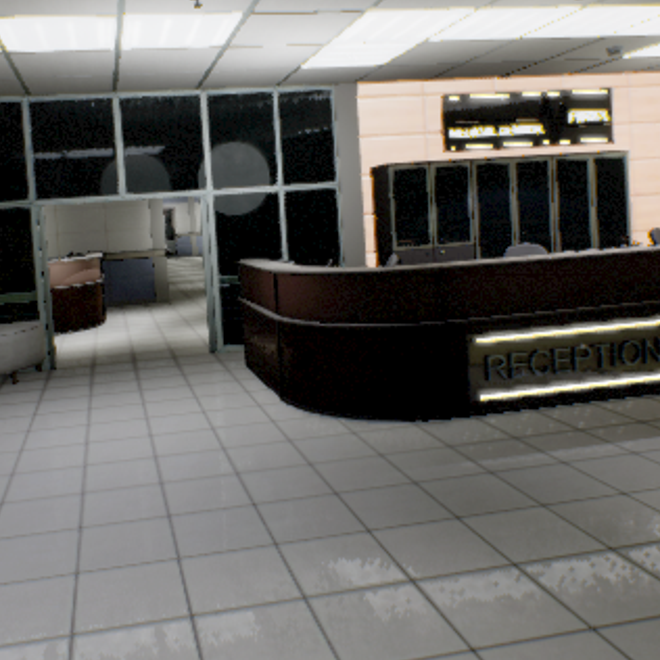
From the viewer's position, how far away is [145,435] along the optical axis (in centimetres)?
528

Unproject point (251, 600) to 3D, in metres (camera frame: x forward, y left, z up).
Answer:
(3.08, 0.37, -1.17)

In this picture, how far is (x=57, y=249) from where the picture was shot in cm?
1302

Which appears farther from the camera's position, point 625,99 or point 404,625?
point 625,99

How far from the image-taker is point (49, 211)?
42.2ft

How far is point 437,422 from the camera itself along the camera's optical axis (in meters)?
5.50

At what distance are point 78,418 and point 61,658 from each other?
11.0 ft

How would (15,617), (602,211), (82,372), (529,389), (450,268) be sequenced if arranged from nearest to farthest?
1. (15,617)
2. (450,268)
3. (529,389)
4. (82,372)
5. (602,211)

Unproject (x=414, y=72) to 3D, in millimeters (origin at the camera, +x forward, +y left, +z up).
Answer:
(8054, -971, 3135)

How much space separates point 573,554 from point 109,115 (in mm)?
6571

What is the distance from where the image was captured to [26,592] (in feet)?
10.1

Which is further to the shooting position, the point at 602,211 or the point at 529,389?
the point at 602,211

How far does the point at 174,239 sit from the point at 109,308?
724 inches

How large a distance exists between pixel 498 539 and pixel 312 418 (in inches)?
88.2

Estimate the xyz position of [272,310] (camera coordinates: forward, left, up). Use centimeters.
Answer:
(623, 57, 21)

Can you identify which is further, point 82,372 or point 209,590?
point 82,372

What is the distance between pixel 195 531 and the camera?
3697 millimetres

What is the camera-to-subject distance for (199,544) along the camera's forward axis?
140 inches

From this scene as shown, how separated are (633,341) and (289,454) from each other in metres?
3.02

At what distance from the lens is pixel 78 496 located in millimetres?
4139

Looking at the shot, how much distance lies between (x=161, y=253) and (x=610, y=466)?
35.4 ft

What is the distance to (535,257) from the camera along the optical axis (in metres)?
5.65

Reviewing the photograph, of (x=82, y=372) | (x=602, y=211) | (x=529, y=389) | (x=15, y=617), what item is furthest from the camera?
(x=602, y=211)
